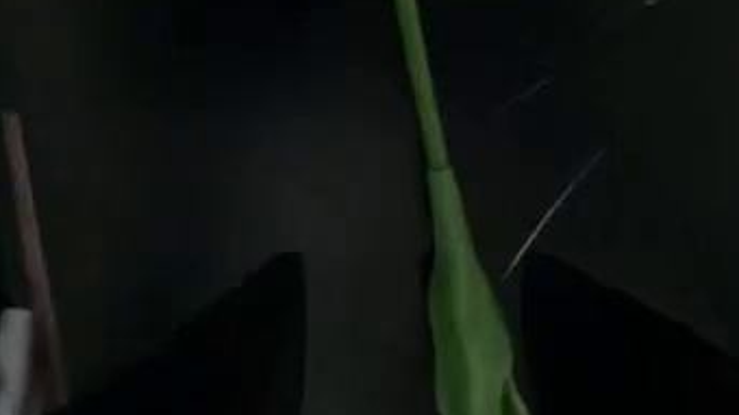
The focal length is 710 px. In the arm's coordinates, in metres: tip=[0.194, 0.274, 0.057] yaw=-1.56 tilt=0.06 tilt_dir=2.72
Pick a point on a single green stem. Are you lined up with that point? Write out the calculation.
Single green stem: at (401, 5)
Going straight down, the gripper lands at: (405, 145)
Gap right in the picture ~ -0.002 m
Gap up in the picture ~ 0.032 m
Picture right, in the arm's axes = (cos(yaw), sin(yaw)) = (cos(-1.56), sin(-1.56)) = (0.011, -1.000)
Picture up, in the arm's axes = (-sin(yaw), cos(yaw)) = (1.000, 0.011)
Move = gap right * picture right + gap up * picture up = -0.002 * (0.011, -1.000) + 0.032 * (1.000, 0.011) = (0.032, 0.002) m
New position = tip + move = (0.194, 0.274) + (0.032, 0.002) = (0.226, 0.276) m
Length of the move = sqrt(0.032**2 + 0.002**2) = 0.032 m
Lined up (within 0.02 m)? 0.032 >= 0.02, so no
